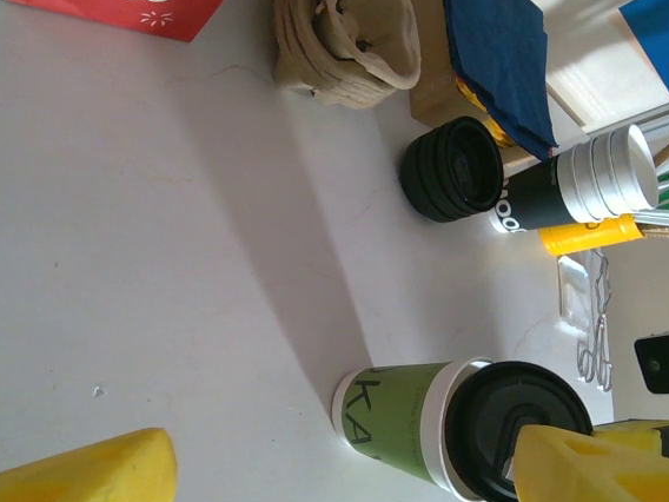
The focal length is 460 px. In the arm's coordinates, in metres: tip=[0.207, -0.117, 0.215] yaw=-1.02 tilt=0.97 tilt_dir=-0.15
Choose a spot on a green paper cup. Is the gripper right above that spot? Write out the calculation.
Green paper cup: at (389, 409)
Where the gripper would land: (80, 416)
Error right in the image ≈ 0.164 m
Error up in the image ≈ 0.000 m
Image right, in the arm's axes = (cos(yaw), sin(yaw)) = (cos(-1.02), sin(-1.02)) = (0.523, -0.852)
Image up, in the arm's axes = (-sin(yaw), cos(yaw)) = (0.852, 0.523)
Move = error right × image right + error up × image up = 0.164 × (0.523, -0.852) + 0.000 × (0.852, 0.523) = (0.086, -0.140) m
Target = tip + move = (0.207, -0.117) + (0.086, -0.140) = (0.293, -0.257) m
Length of the move = √(0.086² + (-0.140)²) = 0.164 m
Lined up (within 0.02 m)? 0.164 ≥ 0.02, so no
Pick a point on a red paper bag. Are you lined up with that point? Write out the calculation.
Red paper bag: at (169, 17)
Where the gripper would land: (80, 416)
Error right in the image ≈ 0.016 m
Error up in the image ≈ 0.238 m
Image right, in the arm's axes = (cos(yaw), sin(yaw)) = (cos(-1.02), sin(-1.02)) = (0.523, -0.852)
Image up, in the arm's axes = (-sin(yaw), cos(yaw)) = (0.852, 0.523)
Move = error right × image right + error up × image up = 0.016 × (0.523, -0.852) + 0.238 × (0.852, 0.523) = (0.211, 0.111) m
Target = tip + move = (0.207, -0.117) + (0.211, 0.111) = (0.418, -0.006) m
Length of the move = √(0.211² + 0.111²) = 0.238 m
Lined up (within 0.02 m)? 0.238 ≥ 0.02, so no
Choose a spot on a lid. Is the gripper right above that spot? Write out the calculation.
Lid: at (509, 396)
Where the gripper would land: (80, 416)
Error right in the image ≈ 0.200 m
Error up in the image ≈ 0.007 m
Image right, in the arm's axes = (cos(yaw), sin(yaw)) = (cos(-1.02), sin(-1.02)) = (0.523, -0.852)
Image up, in the arm's axes = (-sin(yaw), cos(yaw)) = (0.852, 0.523)
Move = error right × image right + error up × image up = 0.200 × (0.523, -0.852) + 0.007 × (0.852, 0.523) = (0.111, -0.167) m
Target = tip + move = (0.207, -0.117) + (0.111, -0.167) = (0.318, -0.284) m
Length of the move = √(0.111² + (-0.167)²) = 0.201 m
Lined up (within 0.02 m)? 0.201 ≥ 0.02, so no
